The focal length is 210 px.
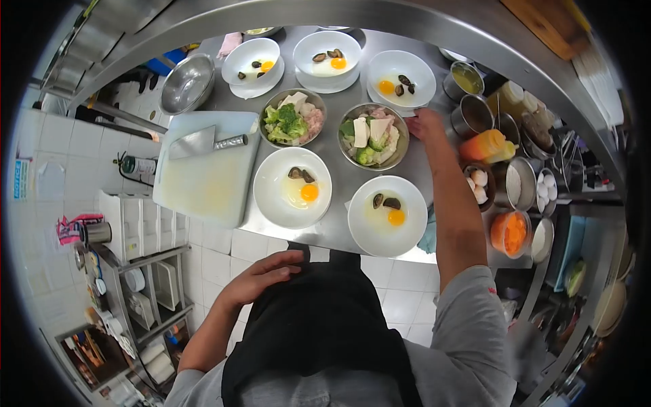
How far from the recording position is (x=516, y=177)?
445mm

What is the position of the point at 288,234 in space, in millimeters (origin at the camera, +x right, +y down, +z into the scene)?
(-98, 98, 571)

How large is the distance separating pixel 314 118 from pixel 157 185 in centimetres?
58.8

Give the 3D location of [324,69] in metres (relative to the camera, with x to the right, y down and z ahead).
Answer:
(0.002, -0.389, 0.539)

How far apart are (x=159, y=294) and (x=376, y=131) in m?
1.89

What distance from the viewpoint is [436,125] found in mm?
388

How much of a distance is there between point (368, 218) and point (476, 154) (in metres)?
0.34

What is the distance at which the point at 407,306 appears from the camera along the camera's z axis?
127.1cm

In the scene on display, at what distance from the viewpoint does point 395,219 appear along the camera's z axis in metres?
0.51

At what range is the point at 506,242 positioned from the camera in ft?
1.38

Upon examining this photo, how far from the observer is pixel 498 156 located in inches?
14.96

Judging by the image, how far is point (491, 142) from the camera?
35.2cm

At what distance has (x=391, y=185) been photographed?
505mm

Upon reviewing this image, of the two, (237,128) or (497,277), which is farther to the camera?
(497,277)

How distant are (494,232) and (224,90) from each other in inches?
37.68

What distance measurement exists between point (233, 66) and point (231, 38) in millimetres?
209

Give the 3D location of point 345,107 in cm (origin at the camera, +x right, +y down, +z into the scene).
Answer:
(6.1, -25.9, 54.9)

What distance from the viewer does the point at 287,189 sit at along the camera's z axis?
0.53 meters

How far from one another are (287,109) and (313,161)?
0.492 ft

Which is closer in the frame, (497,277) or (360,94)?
(360,94)
